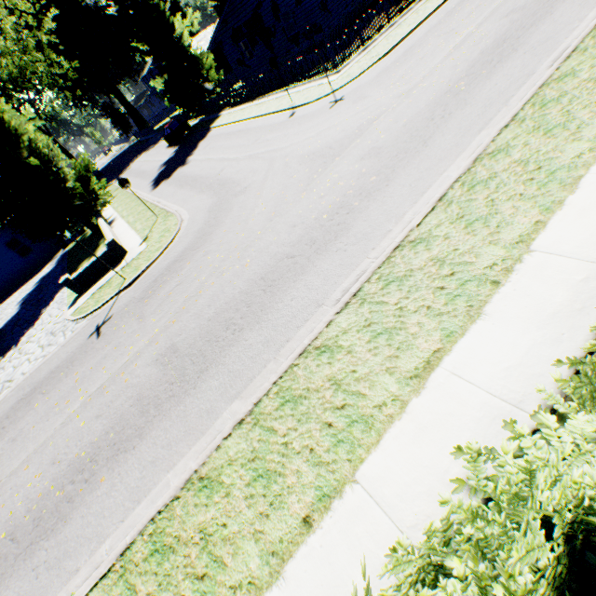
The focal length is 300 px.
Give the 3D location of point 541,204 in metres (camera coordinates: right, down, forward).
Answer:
(3.87, -1.49, 4.73)

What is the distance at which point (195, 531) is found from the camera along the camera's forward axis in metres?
4.08

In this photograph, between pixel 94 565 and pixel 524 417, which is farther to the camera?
pixel 94 565

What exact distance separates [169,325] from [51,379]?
194 inches

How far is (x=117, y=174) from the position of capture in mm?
40094

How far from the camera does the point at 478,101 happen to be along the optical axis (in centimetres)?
780

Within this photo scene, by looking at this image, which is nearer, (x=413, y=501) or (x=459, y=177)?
(x=413, y=501)

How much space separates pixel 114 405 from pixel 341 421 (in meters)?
5.80

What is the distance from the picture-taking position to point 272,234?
8.59m

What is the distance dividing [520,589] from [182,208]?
16.2m

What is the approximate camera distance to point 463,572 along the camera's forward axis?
7.10 feet

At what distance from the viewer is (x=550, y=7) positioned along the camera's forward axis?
30.3 feet

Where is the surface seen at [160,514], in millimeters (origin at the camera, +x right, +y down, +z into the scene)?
(-2074, 3270, 4500)

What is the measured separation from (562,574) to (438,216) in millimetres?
5116

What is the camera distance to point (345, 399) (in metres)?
4.24

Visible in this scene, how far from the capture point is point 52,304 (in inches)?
596

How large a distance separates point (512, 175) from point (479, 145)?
1691 millimetres

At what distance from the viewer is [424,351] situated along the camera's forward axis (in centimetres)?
413

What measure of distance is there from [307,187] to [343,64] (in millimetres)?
12984

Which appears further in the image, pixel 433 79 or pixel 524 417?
pixel 433 79

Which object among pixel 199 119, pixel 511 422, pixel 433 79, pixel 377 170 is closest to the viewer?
pixel 511 422

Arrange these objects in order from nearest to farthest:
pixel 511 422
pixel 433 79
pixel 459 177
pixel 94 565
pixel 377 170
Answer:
1. pixel 511 422
2. pixel 94 565
3. pixel 459 177
4. pixel 377 170
5. pixel 433 79

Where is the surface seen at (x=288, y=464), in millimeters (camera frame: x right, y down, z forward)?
(-133, 2260, 4051)
